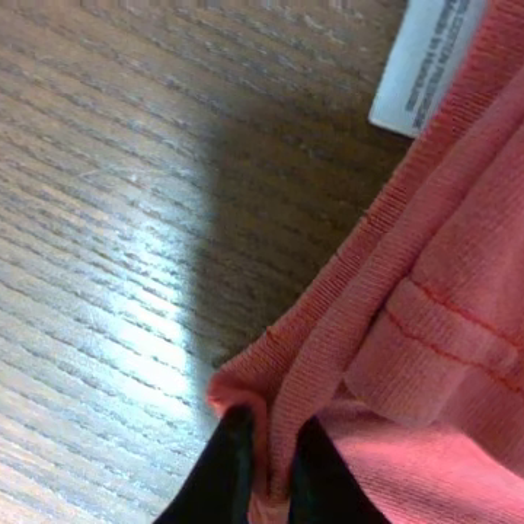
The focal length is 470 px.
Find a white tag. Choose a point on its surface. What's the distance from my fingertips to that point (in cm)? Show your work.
Where the fingertips would meet: pixel (264, 430), depth ≈ 9.5 cm
White tag: pixel (438, 21), depth ≈ 7.4 cm
Ahead = object depth - fingertip depth = 7.4 - 9.5 = -2.1 cm
Right of the fingertips ≈ 2.8 cm
Down from the fingertips ≈ -7.2 cm
Total distance = sqrt(ahead^2 + right^2 + down^2) = sqrt((-2.1)^2 + 2.8^2 + (-7.2)^2) = 8.0 cm
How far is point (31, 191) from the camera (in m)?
0.091
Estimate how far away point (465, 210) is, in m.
0.078
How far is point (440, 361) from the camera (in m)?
0.083
